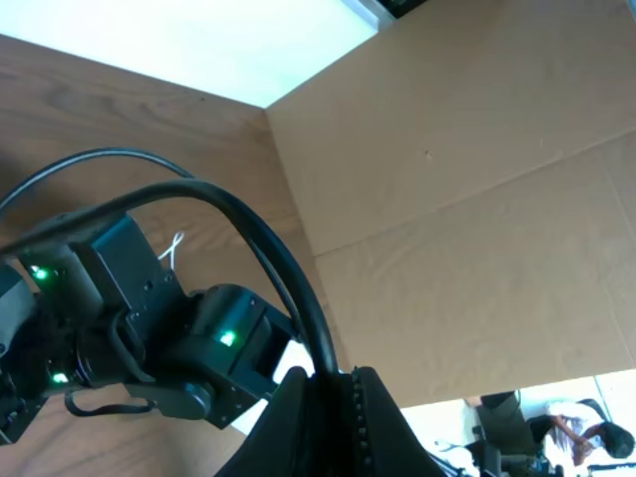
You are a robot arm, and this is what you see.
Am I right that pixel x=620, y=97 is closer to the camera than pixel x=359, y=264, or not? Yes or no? Yes.
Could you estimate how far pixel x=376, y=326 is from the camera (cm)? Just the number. 100.4
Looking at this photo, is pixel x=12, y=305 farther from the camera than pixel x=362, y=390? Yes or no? Yes.
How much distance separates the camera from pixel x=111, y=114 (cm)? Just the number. 73.1
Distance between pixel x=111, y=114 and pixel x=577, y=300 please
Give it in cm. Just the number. 88.7
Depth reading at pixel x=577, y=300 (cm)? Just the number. 77.7
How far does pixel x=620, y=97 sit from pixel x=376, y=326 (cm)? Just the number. 65.5
